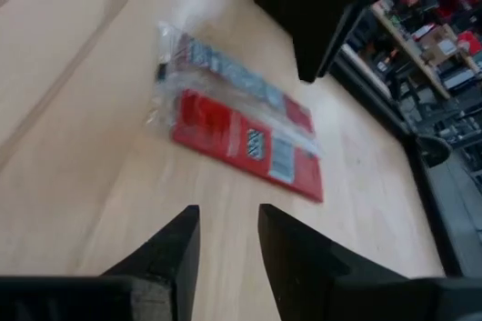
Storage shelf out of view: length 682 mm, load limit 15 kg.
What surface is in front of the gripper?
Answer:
It is a light, wood-coloured tabletop.
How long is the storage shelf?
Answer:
682 mm
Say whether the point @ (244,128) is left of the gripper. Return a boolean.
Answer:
false
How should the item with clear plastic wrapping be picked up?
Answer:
Grip it gently across its narrow side, so the loose plastic doesn't slip or tear.
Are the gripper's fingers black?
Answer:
Yes, they're black.
